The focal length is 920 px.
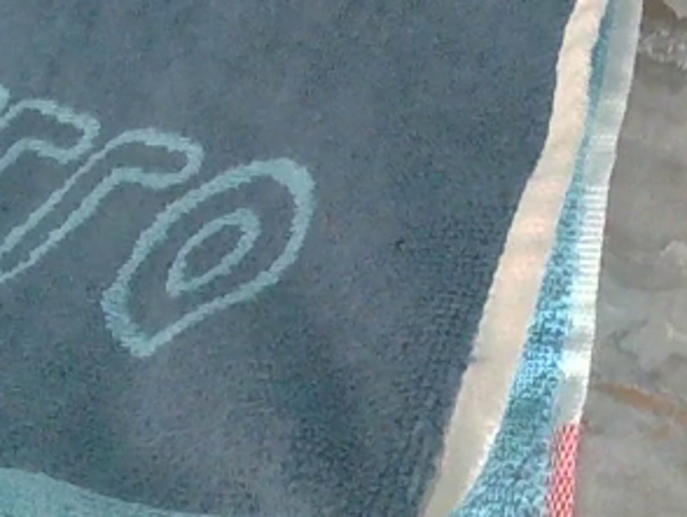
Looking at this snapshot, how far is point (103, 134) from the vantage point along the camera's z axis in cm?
19.4

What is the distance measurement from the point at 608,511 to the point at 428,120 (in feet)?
0.26

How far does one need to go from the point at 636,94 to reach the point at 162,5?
0.10m

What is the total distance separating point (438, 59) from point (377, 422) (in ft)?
0.25

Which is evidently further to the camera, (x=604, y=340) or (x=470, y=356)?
(x=604, y=340)

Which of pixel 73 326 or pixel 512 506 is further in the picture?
pixel 73 326

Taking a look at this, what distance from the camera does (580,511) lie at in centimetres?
16.5

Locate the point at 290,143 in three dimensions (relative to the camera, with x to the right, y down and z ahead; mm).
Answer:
(-10, -22, 177)

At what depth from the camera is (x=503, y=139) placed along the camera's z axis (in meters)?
0.16

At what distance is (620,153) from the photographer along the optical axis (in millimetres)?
176

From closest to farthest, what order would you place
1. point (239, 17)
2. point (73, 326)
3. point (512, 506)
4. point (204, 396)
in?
point (512, 506) → point (204, 396) → point (73, 326) → point (239, 17)

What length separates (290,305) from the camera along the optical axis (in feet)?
0.50

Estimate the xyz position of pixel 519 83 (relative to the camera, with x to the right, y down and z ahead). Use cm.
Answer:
(3.2, -3.2, 16.5)

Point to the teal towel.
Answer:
(533,426)

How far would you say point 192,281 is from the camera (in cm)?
16.3

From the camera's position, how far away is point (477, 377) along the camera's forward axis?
0.13 metres

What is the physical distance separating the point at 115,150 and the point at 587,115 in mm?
95

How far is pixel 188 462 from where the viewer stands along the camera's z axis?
13.6 cm
